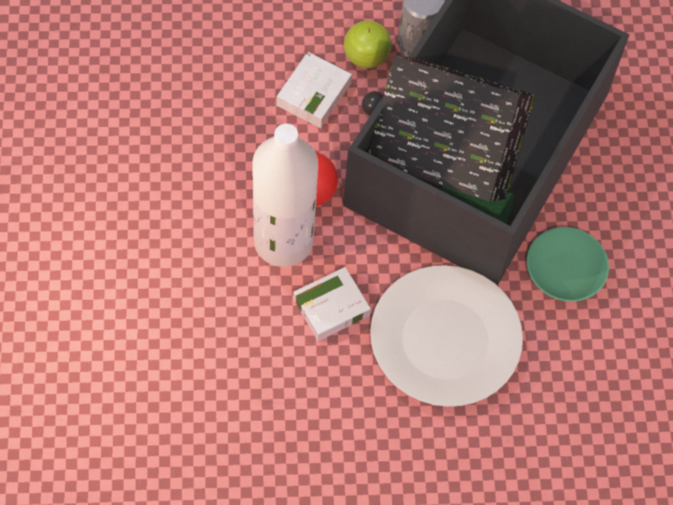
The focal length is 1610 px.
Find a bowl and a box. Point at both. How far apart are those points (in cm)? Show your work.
Bowl: at (568, 264), depth ≈ 236.7 cm
Box: at (314, 89), depth ≈ 245.1 cm
Offset across the image ≈ 46.0 cm
Depth offset = 245.1 - 236.7 = 8.4 cm
Straight-line distance = √(offset across the image² + depth offset²) = √(46.0² + 8.4²) = 46.8 cm
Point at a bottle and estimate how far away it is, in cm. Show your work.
Location: (284, 198)
Edges: (253, 195), (315, 195)
Size in the image = 315 - 253 = 62 px
Real size ≈ 8.5 cm
Depth = focal length × real size / size in the image = 1610 × 8.5 / 62 = 220.7 cm
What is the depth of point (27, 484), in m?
2.19
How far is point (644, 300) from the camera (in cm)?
235.1
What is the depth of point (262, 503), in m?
2.19
